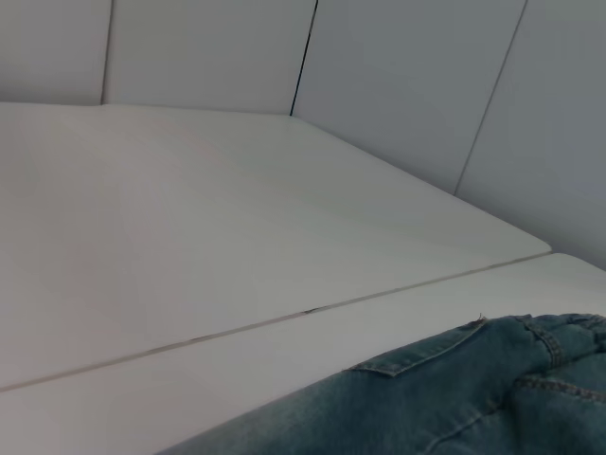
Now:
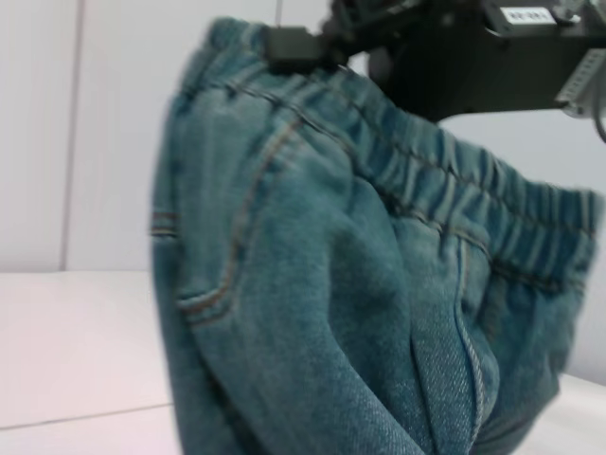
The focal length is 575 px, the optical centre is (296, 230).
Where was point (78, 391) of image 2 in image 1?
[210, 296]
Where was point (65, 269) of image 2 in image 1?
[107, 102]
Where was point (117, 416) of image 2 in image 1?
[264, 335]
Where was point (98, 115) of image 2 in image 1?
out of view
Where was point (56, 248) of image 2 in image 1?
[98, 78]
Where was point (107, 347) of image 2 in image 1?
[207, 230]
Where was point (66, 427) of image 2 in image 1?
[226, 350]
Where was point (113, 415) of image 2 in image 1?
[259, 333]
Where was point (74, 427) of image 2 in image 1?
[233, 350]
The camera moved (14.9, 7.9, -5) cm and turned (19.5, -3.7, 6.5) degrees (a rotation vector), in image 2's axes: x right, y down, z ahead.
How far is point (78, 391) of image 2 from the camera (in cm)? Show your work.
In image 1: (210, 296)
Lens distortion: small
Without the rotation = (210, 296) rotated by (-19.5, 3.7, -6.5) degrees = (261, 518)
Disparity in x = 261 - 78 = 183 px
Pixels from centre = 261 - 296 = -35 px
Depth = (focal length × move right - pixels from centre × move ahead) / disparity = (575 × 14.9 - (-35) × (-5)) / 183 = (8567.5 - 175) / 183 = 8392.5 / 183 = 45.9 cm
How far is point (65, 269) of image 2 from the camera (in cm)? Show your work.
In image 1: (107, 102)
Lens distortion: small
Without the rotation = (107, 102) rotated by (-19.5, 3.7, -6.5) degrees = (148, 320)
Disparity in x = 148 - 65 = 83 px
Pixels from centre = 148 - 296 = -148 px
Depth = (focal length × move right - pixels from centre × move ahead) / disparity = (575 × 14.9 - (-148) × (-5)) / 83 = (8567.5 - 740) / 83 = 7827.5 / 83 = 94.3 cm
